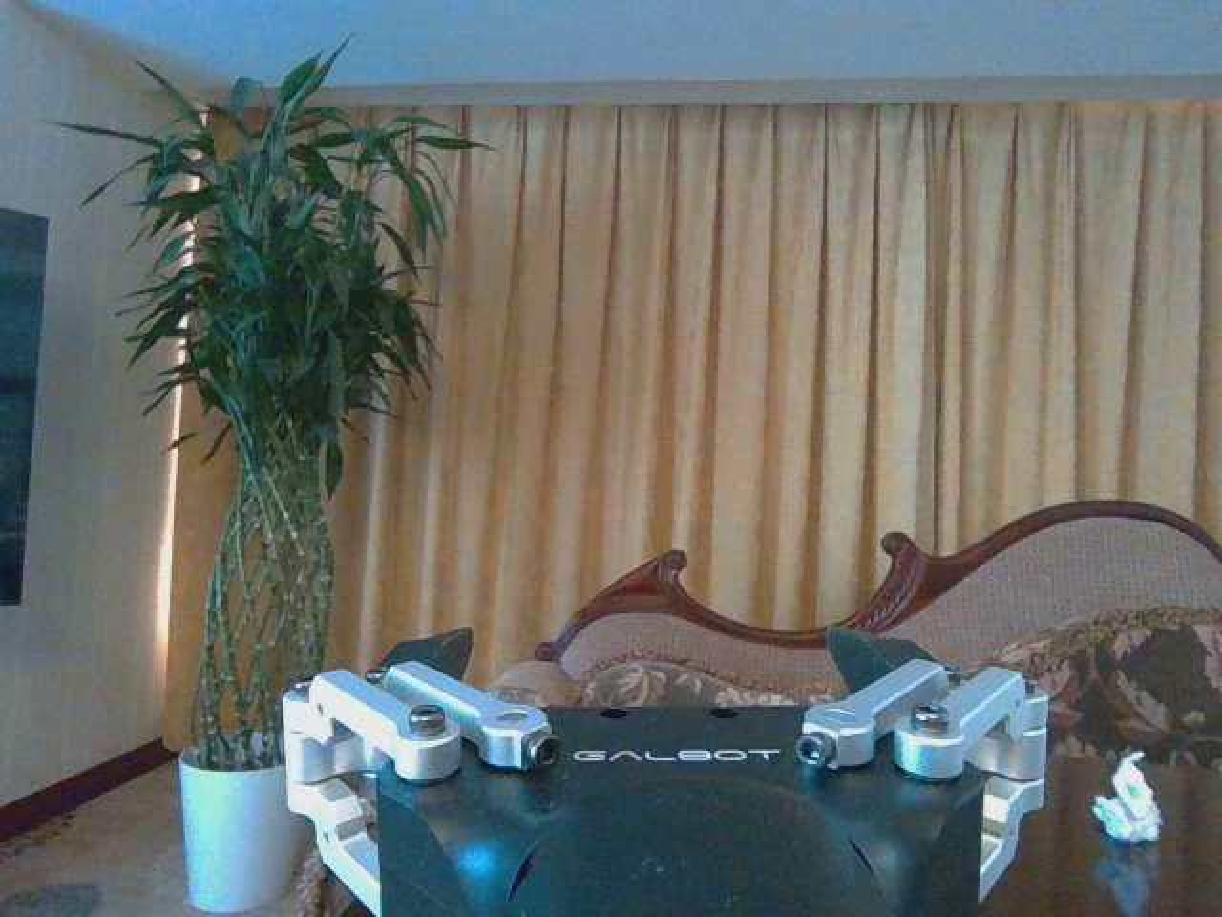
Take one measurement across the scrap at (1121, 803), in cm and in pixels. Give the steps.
Physical size ≈ 4.5 cm
Edges: (1093, 812), (1155, 793)
Apparent size = √((1155 - 1093)² + (812 - 793)²) = 65 px
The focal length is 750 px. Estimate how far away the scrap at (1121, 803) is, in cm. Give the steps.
Distance = focal length × physical size / apparent size = 750 × 4.5 / 65 = 51.9 cm
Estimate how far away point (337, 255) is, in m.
1.876
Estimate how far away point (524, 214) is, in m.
2.547
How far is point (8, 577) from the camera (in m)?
1.761
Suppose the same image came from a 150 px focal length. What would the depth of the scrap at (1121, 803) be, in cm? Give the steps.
Distance = focal length × physical size / apparent size = 150 × 4.5 / 65 = 10.4 cm
